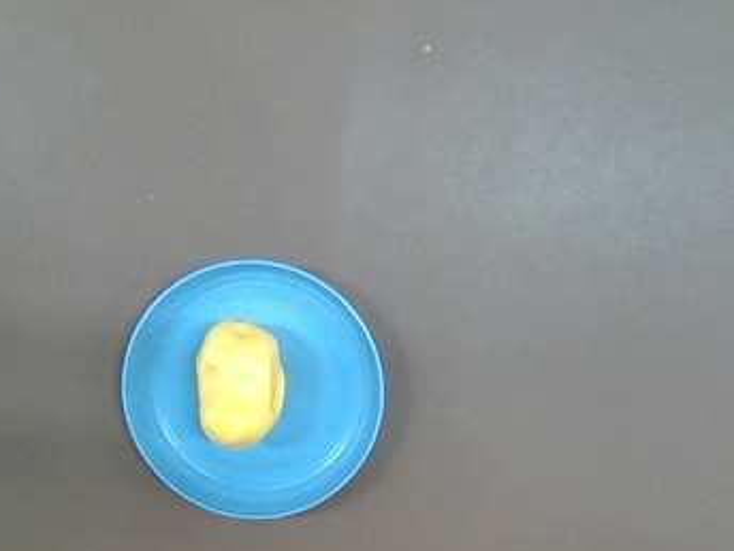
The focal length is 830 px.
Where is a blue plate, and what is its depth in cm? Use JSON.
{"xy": [321, 438], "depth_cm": 64.7}
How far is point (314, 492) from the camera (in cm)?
64.4
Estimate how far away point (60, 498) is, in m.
0.67
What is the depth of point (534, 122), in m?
0.61
